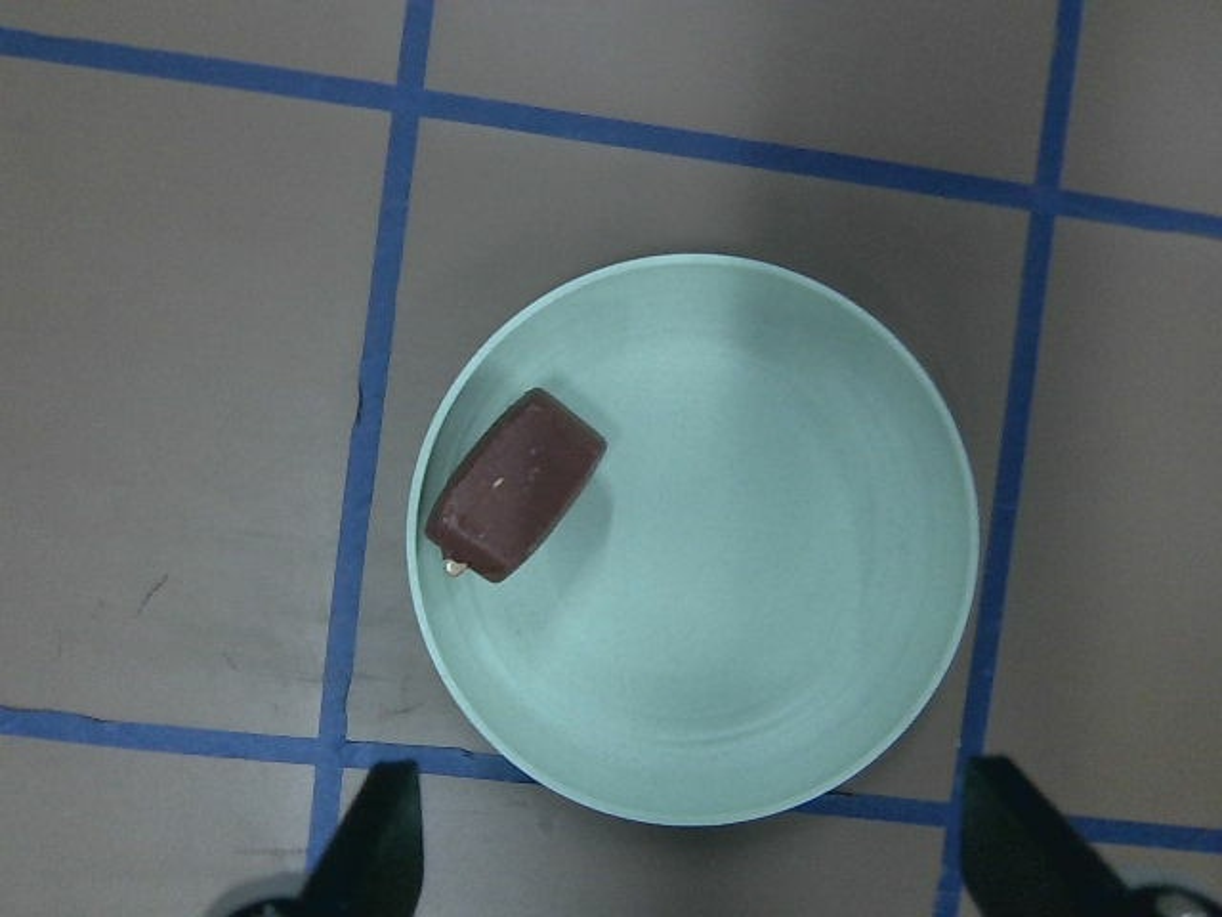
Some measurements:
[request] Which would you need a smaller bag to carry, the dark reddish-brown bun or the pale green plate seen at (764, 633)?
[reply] the dark reddish-brown bun
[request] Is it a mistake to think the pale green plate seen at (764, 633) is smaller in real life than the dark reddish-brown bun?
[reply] yes
